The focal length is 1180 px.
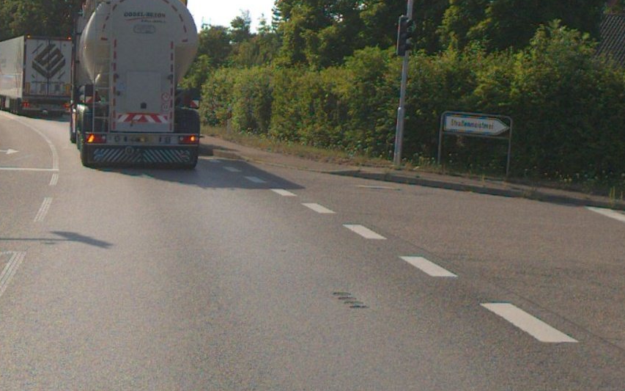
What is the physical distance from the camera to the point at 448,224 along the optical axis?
52.9ft

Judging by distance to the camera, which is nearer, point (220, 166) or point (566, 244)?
point (566, 244)

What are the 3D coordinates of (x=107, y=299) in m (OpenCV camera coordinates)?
(-1.57, 0.76, 9.03)

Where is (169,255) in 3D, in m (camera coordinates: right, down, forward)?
(-1.42, 0.57, 11.76)

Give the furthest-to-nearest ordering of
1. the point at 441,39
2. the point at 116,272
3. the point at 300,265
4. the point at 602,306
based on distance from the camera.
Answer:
the point at 441,39, the point at 300,265, the point at 116,272, the point at 602,306

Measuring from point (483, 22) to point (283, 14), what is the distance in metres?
12.7

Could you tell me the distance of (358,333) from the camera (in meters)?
8.01

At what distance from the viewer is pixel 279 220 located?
15334 millimetres

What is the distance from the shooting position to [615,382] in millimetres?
6770

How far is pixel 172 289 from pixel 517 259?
4.48 meters

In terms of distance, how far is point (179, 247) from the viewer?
1234cm

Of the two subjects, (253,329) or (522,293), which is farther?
(522,293)

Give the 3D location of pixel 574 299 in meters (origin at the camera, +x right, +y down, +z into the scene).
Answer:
(2.07, 0.78, 9.62)

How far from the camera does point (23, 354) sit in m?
7.09

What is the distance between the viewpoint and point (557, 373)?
22.9 feet

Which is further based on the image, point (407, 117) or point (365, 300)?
point (407, 117)

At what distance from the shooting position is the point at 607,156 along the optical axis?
85.7ft

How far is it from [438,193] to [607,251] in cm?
865

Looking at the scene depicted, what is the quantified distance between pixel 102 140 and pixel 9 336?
17195 mm

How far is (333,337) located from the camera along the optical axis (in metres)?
7.80

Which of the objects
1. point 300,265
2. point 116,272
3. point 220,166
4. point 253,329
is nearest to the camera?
point 253,329

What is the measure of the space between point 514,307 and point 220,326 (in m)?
2.35

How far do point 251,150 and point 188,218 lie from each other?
1582 cm
